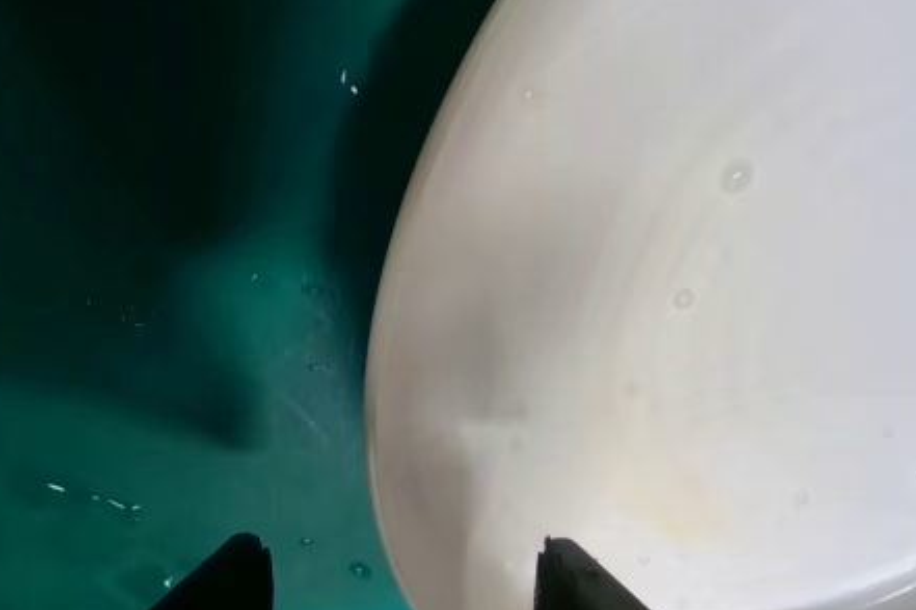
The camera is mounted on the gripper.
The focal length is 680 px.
* **delta to the white plate at 717,353 (gripper frame):** 6 cm to the right, 2 cm up, 3 cm forward.
